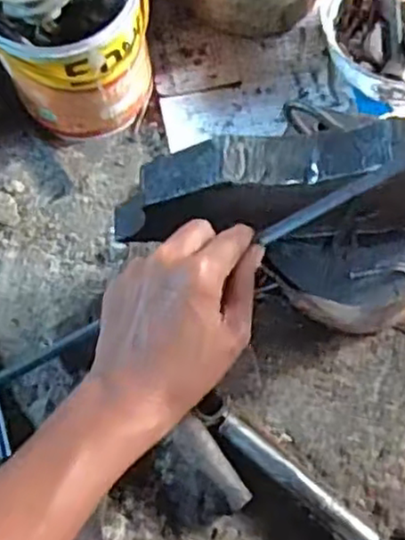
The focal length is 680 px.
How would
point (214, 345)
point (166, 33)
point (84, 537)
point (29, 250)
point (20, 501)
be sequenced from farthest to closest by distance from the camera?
point (166, 33)
point (29, 250)
point (84, 537)
point (214, 345)
point (20, 501)

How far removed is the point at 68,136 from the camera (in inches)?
34.04

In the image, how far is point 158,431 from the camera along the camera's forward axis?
0.369m

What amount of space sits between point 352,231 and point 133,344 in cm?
28.3

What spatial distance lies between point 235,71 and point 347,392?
43.1cm

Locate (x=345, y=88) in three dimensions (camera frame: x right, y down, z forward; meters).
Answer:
(0.188, -0.238, 0.880)

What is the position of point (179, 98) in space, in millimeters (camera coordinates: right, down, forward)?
(-30, -223, 878)

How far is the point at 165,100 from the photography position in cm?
87.7

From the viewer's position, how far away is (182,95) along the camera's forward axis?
0.878 metres

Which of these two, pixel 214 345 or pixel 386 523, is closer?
pixel 214 345

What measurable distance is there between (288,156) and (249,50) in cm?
47.6

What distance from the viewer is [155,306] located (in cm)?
38.1

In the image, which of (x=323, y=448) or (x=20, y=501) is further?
(x=323, y=448)

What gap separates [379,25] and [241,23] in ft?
0.576

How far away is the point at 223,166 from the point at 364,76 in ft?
1.406

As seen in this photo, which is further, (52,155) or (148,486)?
(52,155)

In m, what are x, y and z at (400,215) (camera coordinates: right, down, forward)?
(0.172, -0.048, 0.586)

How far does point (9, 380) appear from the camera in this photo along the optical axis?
29.97 inches

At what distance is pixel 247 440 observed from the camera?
71.1cm

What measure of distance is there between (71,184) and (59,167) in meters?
0.028

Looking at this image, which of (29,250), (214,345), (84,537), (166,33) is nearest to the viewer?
(214,345)

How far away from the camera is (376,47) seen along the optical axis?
829mm

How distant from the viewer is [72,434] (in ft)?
1.147
